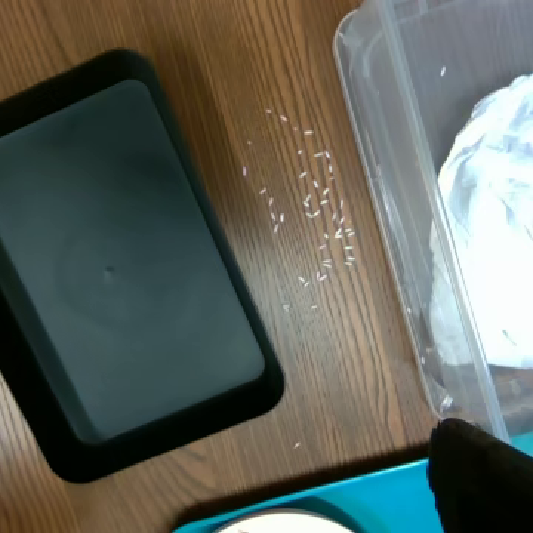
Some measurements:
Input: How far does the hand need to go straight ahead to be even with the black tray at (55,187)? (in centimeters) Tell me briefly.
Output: Approximately 28.3 cm.
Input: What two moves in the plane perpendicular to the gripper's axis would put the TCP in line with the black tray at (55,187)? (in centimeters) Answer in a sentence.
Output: It's 11.2 cm left and 3.3 cm down in the gripper's frame.
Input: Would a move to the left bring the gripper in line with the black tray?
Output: Yes
